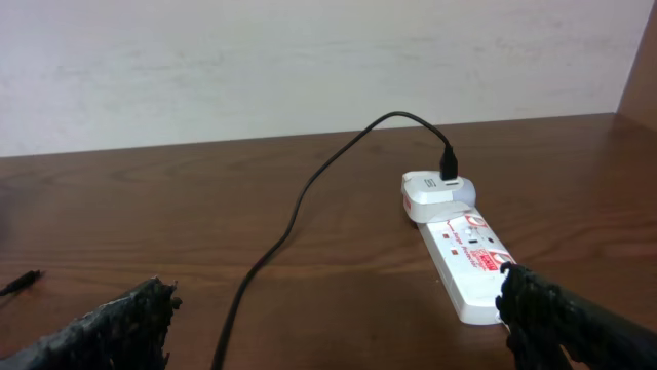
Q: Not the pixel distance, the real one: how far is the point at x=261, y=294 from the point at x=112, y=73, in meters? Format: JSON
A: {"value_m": 0.484}
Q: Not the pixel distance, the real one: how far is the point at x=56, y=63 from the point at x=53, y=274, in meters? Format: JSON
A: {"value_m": 0.387}
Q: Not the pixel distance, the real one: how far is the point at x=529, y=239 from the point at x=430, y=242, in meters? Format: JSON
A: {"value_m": 0.106}
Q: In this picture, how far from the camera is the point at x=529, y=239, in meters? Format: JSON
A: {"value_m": 0.340}
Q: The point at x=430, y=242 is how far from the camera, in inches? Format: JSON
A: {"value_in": 13.0}
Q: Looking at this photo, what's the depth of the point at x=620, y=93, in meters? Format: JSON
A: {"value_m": 0.605}
